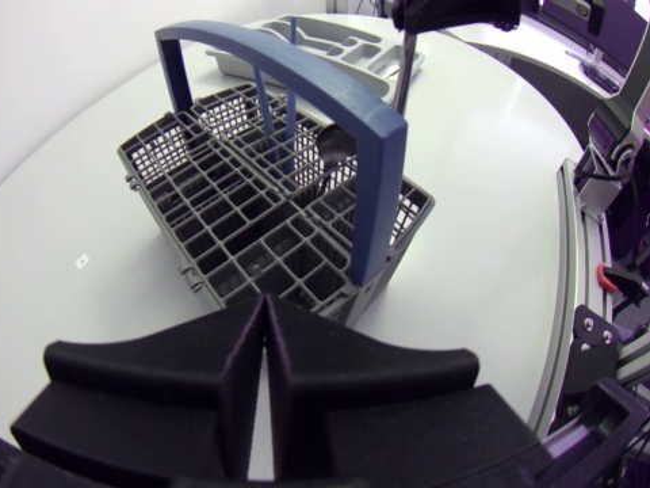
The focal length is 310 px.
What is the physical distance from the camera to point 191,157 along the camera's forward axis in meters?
0.207

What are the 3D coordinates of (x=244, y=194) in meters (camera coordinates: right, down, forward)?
(-0.056, -0.034, 0.206)

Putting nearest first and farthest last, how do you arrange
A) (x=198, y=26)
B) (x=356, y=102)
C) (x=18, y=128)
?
(x=356, y=102)
(x=198, y=26)
(x=18, y=128)

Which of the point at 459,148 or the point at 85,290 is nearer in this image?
the point at 85,290

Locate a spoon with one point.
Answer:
[339, 143]

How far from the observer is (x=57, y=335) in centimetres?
22.7

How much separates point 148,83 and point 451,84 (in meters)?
0.640

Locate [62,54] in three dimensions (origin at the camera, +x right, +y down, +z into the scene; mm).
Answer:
(-507, -378, 353)

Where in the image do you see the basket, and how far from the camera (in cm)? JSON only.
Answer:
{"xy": [255, 204], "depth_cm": 20.0}

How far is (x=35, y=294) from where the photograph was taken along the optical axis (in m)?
0.246

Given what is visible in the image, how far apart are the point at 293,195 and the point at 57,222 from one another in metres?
0.362

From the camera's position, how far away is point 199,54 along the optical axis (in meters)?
0.584

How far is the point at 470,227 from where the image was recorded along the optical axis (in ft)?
1.105

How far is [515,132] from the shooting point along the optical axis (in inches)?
18.13

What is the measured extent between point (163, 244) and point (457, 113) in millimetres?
500

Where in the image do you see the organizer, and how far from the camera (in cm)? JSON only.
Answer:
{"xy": [322, 33], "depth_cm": 60.1}

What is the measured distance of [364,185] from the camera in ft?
0.394

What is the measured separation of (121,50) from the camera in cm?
47.6

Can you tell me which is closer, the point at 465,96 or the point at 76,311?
the point at 76,311

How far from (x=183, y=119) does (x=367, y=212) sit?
0.205m
